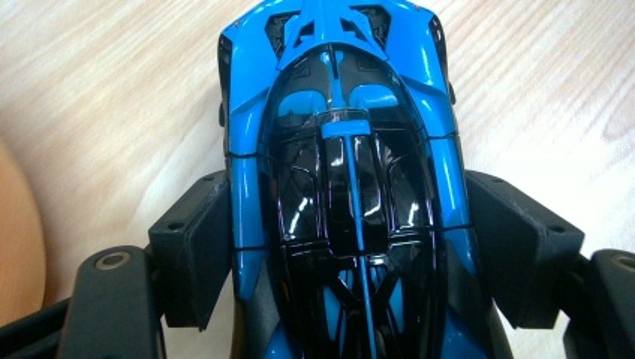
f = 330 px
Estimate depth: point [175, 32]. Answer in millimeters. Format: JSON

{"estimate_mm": 155}

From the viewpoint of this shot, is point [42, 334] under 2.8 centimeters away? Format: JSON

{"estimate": false}

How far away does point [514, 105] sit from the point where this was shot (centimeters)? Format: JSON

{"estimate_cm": 13.9}

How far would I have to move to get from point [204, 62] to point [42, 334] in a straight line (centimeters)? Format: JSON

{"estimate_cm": 12.5}

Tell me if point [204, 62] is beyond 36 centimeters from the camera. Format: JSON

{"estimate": false}

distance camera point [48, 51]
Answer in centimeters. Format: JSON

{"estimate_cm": 15.7}

